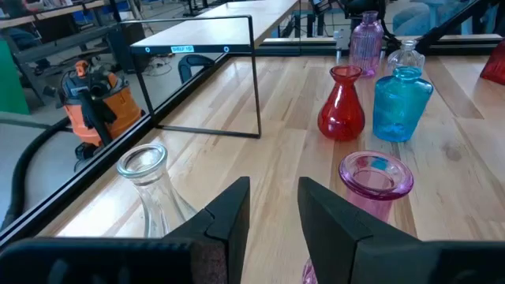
Query: In the direction the gripper is pointing, how far off is the red vase seen at 341,118? Use inches. No need to be exact.
Result: 10
Query: how far left or right do the fingers have to go to be in line with the red vase seen at 341,118
Use inches. No need to be exact.
Result: 4 to the right
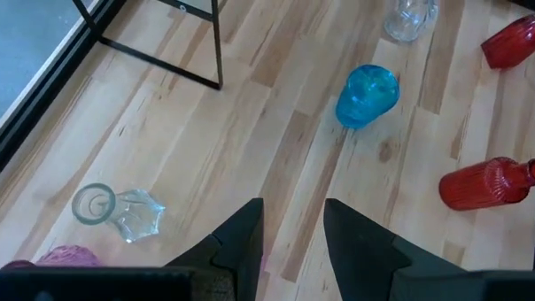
Query: In the direction the gripper is pointing, how far off is the blue vase seen at 369,96? Use inches. No need to be exact.
Result: 11
Query: how far left or right do the fingers have to go to be in line with the blue vase seen at 369,96
Use inches. No need to be exact.
Result: 4 to the right
